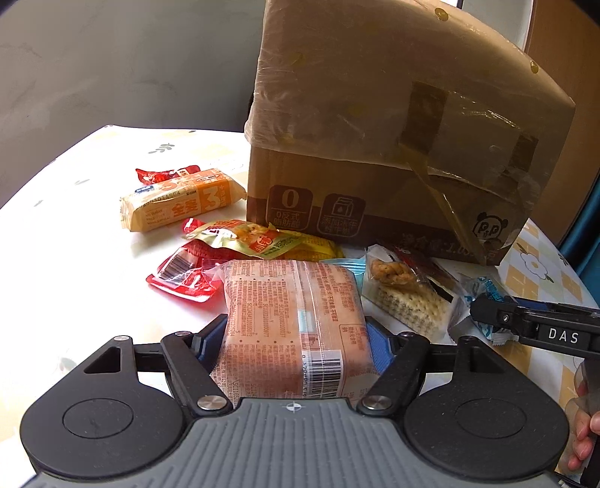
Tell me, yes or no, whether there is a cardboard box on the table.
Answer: Yes, there is.
Give me the depth of the red sachet seen at (180, 278). Use centimetres.
Answer: Around 19.5 cm
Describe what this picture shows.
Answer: A black and grey gripper holds a pinkish-orange packet with a barcode above a table with a pale patterned cloth, where several snack packets lie in front of a large cardboard box.
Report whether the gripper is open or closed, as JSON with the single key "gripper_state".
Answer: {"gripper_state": "open"}
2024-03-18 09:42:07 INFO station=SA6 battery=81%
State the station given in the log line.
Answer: The station is SA6.
I need to know: is the taped cardboard box seen at (394, 150) nearer the camera than the pink bread packet seen at (296, 330) is? Answer yes or no.
Answer: No
